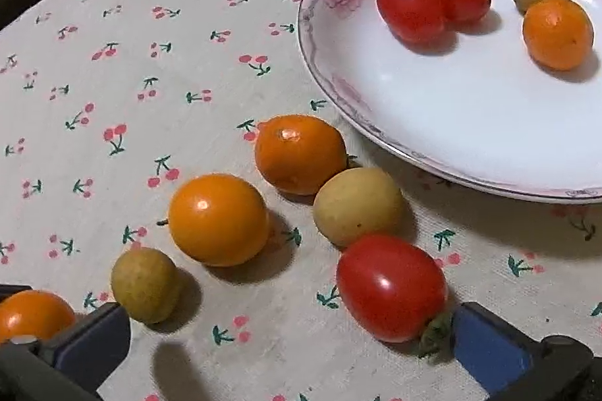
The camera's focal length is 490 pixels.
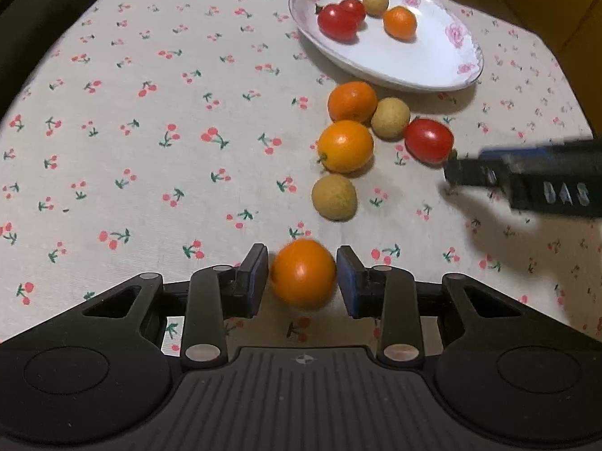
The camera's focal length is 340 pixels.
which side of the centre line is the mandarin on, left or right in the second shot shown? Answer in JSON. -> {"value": "right"}
